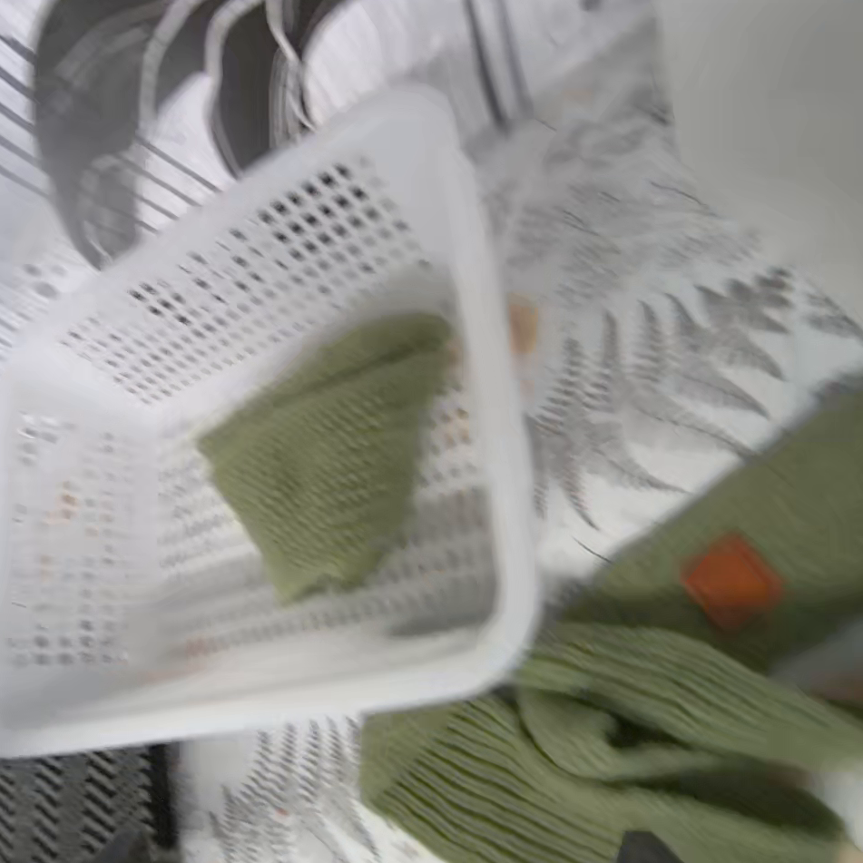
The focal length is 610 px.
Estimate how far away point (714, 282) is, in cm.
30.3
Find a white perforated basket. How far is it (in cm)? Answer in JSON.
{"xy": [138, 637], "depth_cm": 45.0}
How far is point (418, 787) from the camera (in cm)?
32.0
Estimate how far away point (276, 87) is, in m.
0.364
